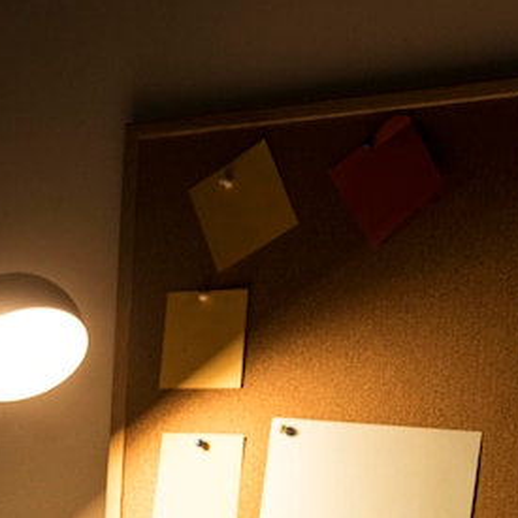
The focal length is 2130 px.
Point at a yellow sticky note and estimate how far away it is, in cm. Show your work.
Location: (243, 206)
Edges: (217, 266), (270, 147)
Size in the image = √((270 − 217)² + (266 − 147)²) = 130 px
Actual size ≈ 11.6 cm
Depth = focal length × actual size ÷ size in the image = 2130 × 11.6 ÷ 130 = 190.1 cm
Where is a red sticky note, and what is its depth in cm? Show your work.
Location: (388, 179)
Edges: (362, 232), (413, 123)
Size in the image = √((413 − 362)² + (232 − 123)²) = 120 px
Actual size ≈ 10.4 cm
Depth = focal length × actual size ÷ size in the image = 2130 × 10.4 ÷ 120 = 184.6 cm
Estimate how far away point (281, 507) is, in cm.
187.1
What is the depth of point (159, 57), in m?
1.97
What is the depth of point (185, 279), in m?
1.93
